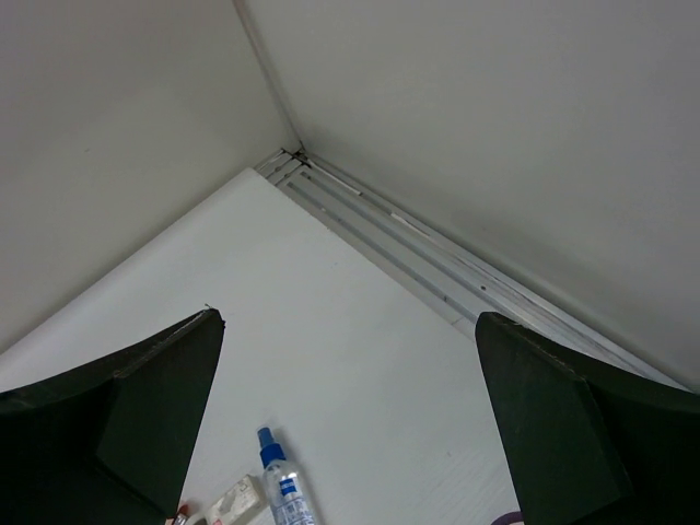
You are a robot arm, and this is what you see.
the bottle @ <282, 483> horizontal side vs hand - Left
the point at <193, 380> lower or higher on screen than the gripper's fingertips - Lower
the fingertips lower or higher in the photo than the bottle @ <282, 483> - Higher
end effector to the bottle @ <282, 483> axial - 0.022 m
